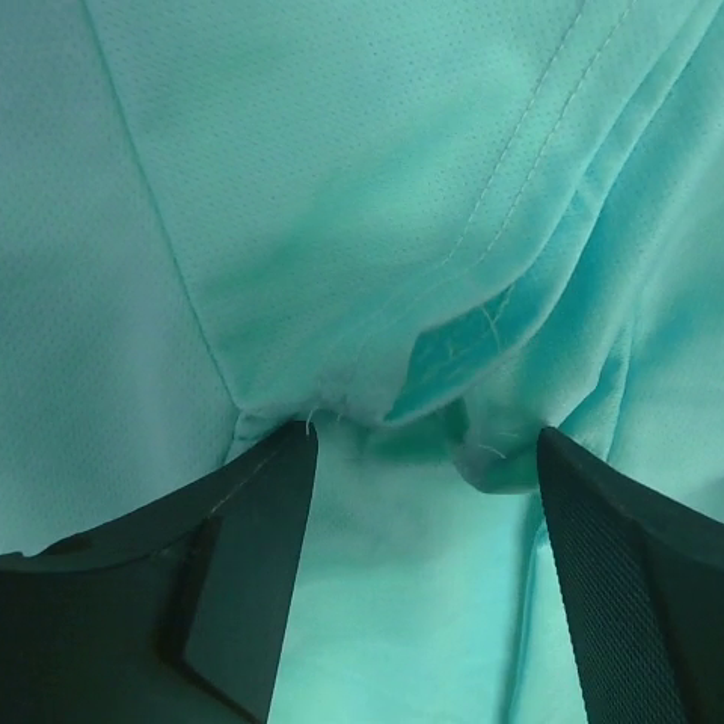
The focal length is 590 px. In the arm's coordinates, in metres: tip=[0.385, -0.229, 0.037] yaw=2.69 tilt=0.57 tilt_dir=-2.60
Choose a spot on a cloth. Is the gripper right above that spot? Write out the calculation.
Cloth: at (430, 230)
Going straight down, the gripper lands at: (416, 430)
Offset right in the picture ≈ 0.002 m
Offset up in the picture ≈ 0.051 m
Picture right, in the arm's axes = (cos(yaw), sin(yaw)) = (cos(2.69), sin(2.69)) = (-0.900, 0.436)
Picture up, in the arm's axes = (-sin(yaw), cos(yaw)) = (-0.436, -0.900)
Move = offset right × picture right + offset up × picture up = 0.002 × (-0.900, 0.436) + 0.051 × (-0.436, -0.900) = (-0.024, -0.045) m
New position = tip + move = (0.385, -0.229) + (-0.024, -0.045) = (0.361, -0.274) m
Distance to move = √((-0.024)² + (-0.045)²) = 0.051 m
Lined up (within 0.02 m)? 0.051 ≥ 0.02, so no
